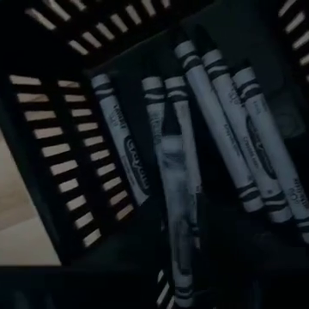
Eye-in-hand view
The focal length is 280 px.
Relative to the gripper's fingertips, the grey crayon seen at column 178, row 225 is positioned 0.001 m to the left, 0.010 m down and 0.002 m forward.
